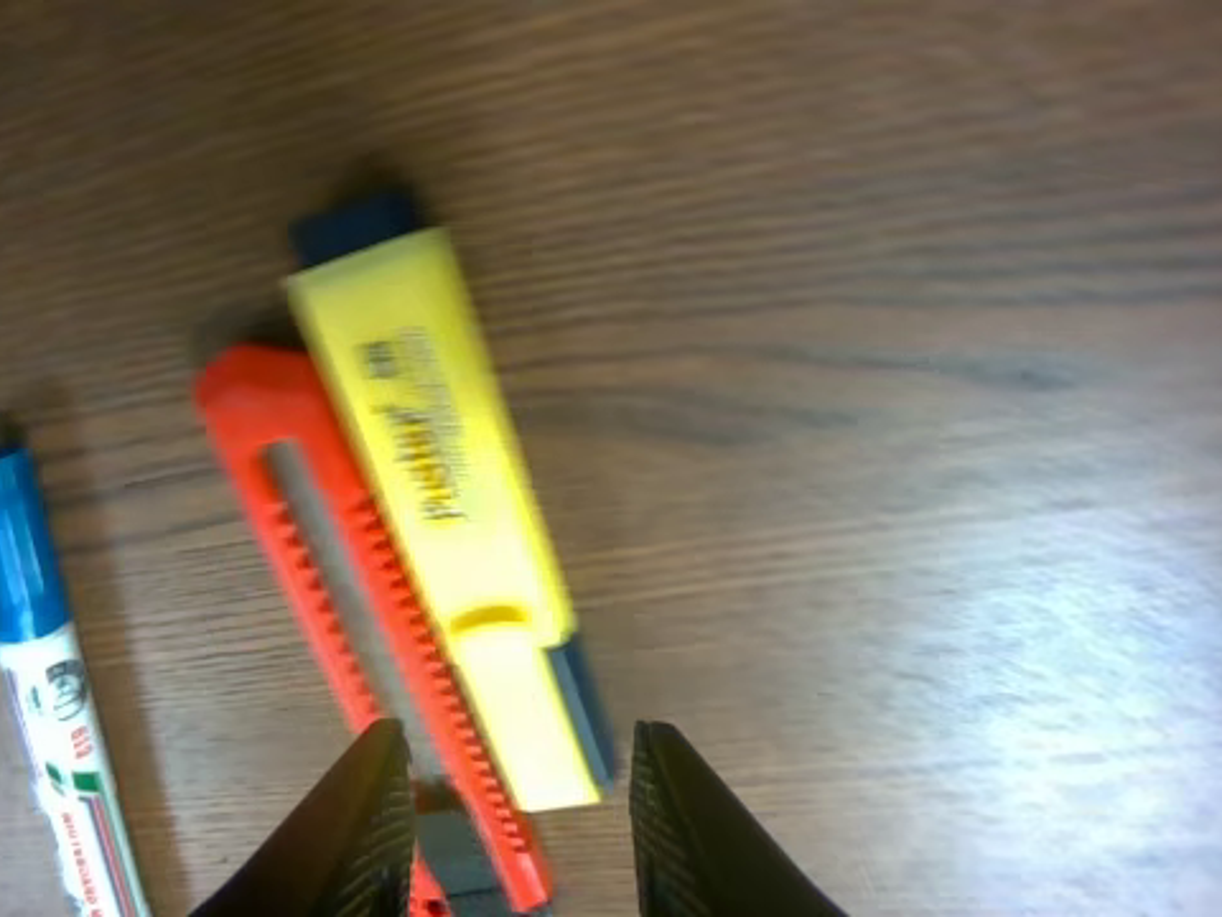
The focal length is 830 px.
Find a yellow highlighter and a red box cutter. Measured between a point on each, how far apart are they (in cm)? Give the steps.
Yellow highlighter: at (375, 291), depth ≈ 12.9 cm
Red box cutter: at (263, 396), depth ≈ 14.3 cm
Gap in the image plane ≈ 2.7 cm
Depth gap = 14.3 - 12.9 = 1.4 cm
Total distance = √(gap in the image plane² + depth gap²) = √(2.7² + 1.4²) = 3.0 cm
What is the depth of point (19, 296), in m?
0.15
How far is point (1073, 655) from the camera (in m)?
0.15
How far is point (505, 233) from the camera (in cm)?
13.8
